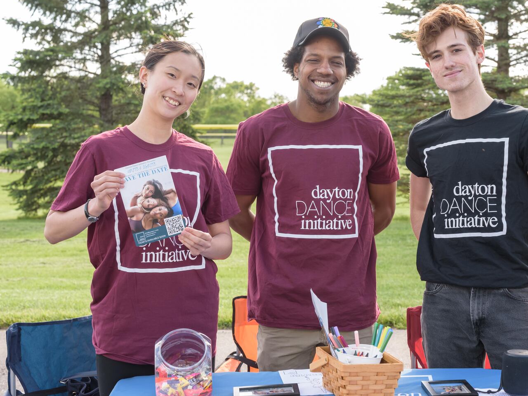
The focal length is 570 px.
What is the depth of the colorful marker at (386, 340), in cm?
199.5
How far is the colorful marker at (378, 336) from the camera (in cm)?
204.3
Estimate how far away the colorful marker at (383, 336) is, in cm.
202.3
